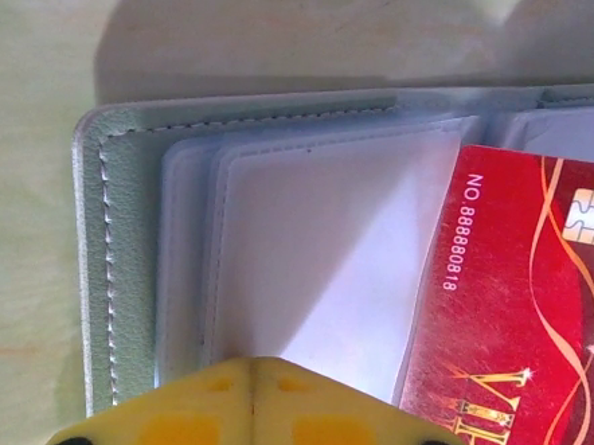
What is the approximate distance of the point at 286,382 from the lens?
0.082 m

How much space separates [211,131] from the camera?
77 millimetres

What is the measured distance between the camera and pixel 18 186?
67mm

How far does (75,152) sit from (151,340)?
32 millimetres

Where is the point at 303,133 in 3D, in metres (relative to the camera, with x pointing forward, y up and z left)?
(0.083, 0.014, -0.001)

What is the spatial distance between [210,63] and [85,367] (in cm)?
5.2

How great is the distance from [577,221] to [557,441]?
47mm

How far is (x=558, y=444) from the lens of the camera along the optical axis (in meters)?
0.117

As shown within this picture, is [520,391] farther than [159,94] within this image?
Yes

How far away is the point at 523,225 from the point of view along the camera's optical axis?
0.353 feet

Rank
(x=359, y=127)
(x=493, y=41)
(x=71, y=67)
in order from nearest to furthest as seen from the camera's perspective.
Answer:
1. (x=71, y=67)
2. (x=359, y=127)
3. (x=493, y=41)

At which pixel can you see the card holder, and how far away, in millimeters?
[120,256], 74 millimeters

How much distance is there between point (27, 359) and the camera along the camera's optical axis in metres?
0.079

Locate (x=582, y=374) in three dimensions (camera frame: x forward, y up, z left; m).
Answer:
(0.112, -0.030, -0.056)

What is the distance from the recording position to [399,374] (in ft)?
0.418

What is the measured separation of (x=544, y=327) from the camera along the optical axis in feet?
0.370

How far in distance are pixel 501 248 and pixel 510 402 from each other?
35mm

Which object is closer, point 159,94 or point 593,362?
point 159,94
